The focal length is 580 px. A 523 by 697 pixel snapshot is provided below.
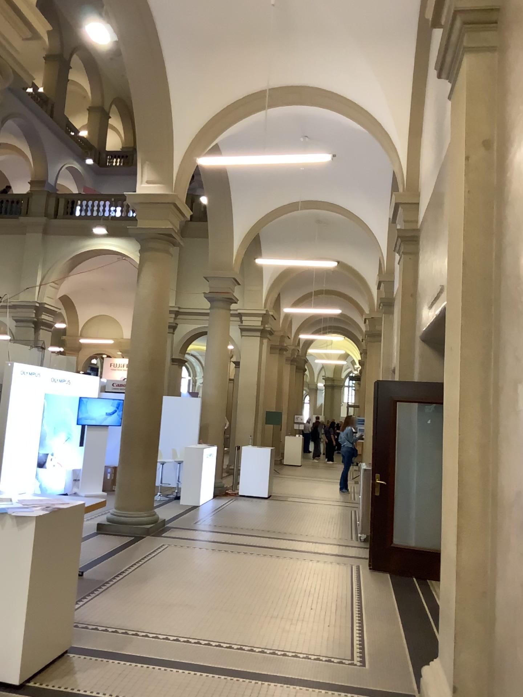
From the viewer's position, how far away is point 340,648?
4172 mm

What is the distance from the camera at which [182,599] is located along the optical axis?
4.96 meters

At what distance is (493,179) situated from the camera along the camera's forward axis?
3.35 m

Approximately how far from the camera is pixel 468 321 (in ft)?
10.8

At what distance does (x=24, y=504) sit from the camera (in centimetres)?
375

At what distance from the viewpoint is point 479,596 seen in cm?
302

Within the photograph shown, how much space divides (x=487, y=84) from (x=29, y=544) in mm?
3854

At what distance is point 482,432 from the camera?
10.5 ft

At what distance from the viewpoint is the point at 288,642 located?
13.9 ft

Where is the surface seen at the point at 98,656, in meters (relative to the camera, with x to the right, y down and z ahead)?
(-1.11, 2.08, 3.90)

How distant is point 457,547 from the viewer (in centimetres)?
317

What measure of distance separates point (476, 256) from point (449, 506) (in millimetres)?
1440

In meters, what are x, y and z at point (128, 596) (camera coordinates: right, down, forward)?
(-1.15, 2.13, 4.93)

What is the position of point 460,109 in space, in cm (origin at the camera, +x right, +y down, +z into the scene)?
(116, -140, 341)
